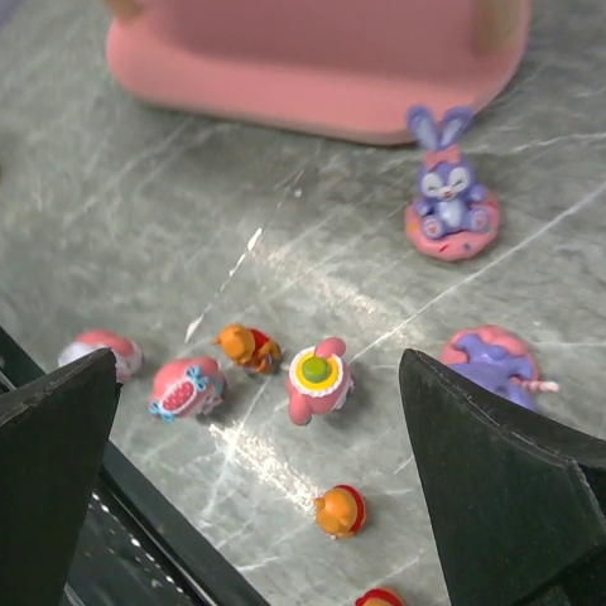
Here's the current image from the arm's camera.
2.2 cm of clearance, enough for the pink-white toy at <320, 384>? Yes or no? no
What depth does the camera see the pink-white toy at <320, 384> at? about 30.0 cm
